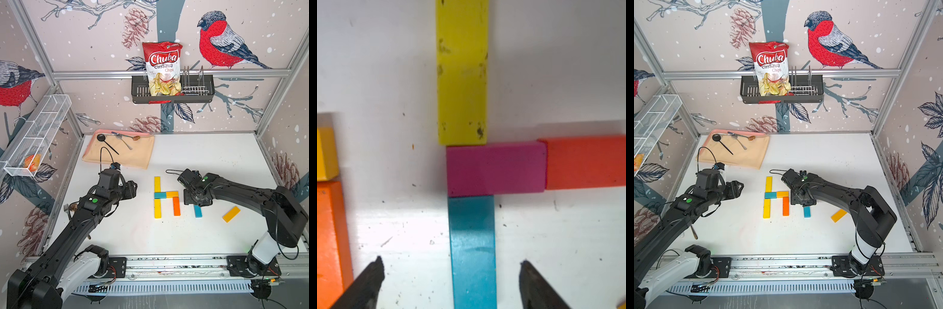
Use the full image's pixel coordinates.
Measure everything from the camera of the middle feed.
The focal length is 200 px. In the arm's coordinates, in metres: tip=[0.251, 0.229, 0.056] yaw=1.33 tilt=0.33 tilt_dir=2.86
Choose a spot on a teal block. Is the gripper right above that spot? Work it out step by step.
Teal block: pixel (473, 259)
Spot straight below the gripper: (445, 225)
Offset right in the picture ≈ 0.018 m
Offset up in the picture ≈ -0.015 m
Picture right, in the arm's axes = (cos(yaw), sin(yaw)) = (cos(1.33), sin(1.33)) = (0.238, 0.971)
Picture up, in the arm's axes = (-sin(yaw), cos(yaw)) = (-0.971, 0.238)
Move = offset right × picture right + offset up × picture up = 0.018 × (0.238, 0.971) + (-0.015) × (-0.971, 0.238) = (0.019, 0.014) m
Target = tip + move = (0.251, 0.229) + (0.019, 0.014) = (0.270, 0.243) m
Length of the move = √(0.019² + 0.014²) = 0.024 m
Lined up (within 0.02 m)? 0.024 ≥ 0.02, so no
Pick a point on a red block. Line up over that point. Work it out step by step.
Red block: pixel (593, 162)
Spot straight below the gripper: (445, 225)
Offset right in the picture ≈ 0.088 m
Offset up in the picture ≈ 0.044 m
Picture right, in the arm's axes = (cos(yaw), sin(yaw)) = (cos(1.33), sin(1.33)) = (0.238, 0.971)
Picture up, in the arm's axes = (-sin(yaw), cos(yaw)) = (-0.971, 0.238)
Move = offset right × picture right + offset up × picture up = 0.088 × (0.238, 0.971) + 0.044 × (-0.971, 0.238) = (-0.022, 0.096) m
Target = tip + move = (0.251, 0.229) + (-0.022, 0.096) = (0.229, 0.325) m
Length of the move = √((-0.022)² + 0.096²) = 0.098 m
Lined up to begin with (within 0.02 m)? 0.098 ≥ 0.02, so no
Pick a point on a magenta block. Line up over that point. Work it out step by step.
Magenta block: pixel (496, 169)
Spot straight below the gripper: (445, 225)
Offset right in the picture ≈ 0.030 m
Offset up in the picture ≈ 0.040 m
Picture right, in the arm's axes = (cos(yaw), sin(yaw)) = (cos(1.33), sin(1.33)) = (0.238, 0.971)
Picture up, in the arm's axes = (-sin(yaw), cos(yaw)) = (-0.971, 0.238)
Move = offset right × picture right + offset up × picture up = 0.030 × (0.238, 0.971) + 0.040 × (-0.971, 0.238) = (-0.032, 0.039) m
Target = tip + move = (0.251, 0.229) + (-0.032, 0.039) = (0.219, 0.268) m
Length of the move = √((-0.032)² + 0.039²) = 0.050 m
Lined up to begin with (within 0.02 m)? 0.050 ≥ 0.02, so no
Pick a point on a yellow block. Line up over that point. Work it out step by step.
Yellow block: pixel (462, 59)
Spot straight below the gripper: (445, 225)
Offset right in the picture ≈ 0.009 m
Offset up in the picture ≈ 0.098 m
Picture right, in the arm's axes = (cos(yaw), sin(yaw)) = (cos(1.33), sin(1.33)) = (0.238, 0.971)
Picture up, in the arm's axes = (-sin(yaw), cos(yaw)) = (-0.971, 0.238)
Move = offset right × picture right + offset up × picture up = 0.009 × (0.238, 0.971) + 0.098 × (-0.971, 0.238) = (-0.093, 0.032) m
Target = tip + move = (0.251, 0.229) + (-0.093, 0.032) = (0.158, 0.261) m
Length of the move = √((-0.093)² + 0.032²) = 0.098 m
Lined up to begin with (within 0.02 m)? 0.098 ≥ 0.02, so no
